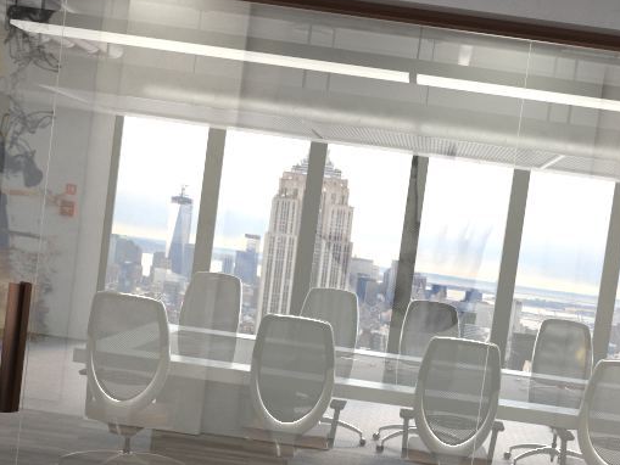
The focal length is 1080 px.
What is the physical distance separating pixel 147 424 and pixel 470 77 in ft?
5.28

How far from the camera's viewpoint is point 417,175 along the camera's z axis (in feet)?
11.9

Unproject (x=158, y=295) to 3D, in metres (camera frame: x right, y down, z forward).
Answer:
(-0.51, 0.22, 3.73)

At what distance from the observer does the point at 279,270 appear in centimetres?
369

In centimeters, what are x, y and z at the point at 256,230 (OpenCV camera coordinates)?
(-18, 0, 369)

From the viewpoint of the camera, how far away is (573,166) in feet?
11.7

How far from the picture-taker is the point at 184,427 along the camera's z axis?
3723mm

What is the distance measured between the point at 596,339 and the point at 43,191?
1.93m

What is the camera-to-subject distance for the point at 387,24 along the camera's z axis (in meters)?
3.65

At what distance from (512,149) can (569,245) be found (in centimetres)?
38

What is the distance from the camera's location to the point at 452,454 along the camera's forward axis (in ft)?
11.9

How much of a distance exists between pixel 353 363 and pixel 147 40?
1281mm

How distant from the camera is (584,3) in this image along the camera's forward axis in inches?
136

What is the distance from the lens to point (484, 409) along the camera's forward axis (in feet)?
11.8

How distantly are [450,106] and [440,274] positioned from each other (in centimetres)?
56

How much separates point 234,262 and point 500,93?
106cm

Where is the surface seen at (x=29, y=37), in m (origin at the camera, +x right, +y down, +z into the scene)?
(-0.93, -0.65, 3.78)

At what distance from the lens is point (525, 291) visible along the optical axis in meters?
3.60
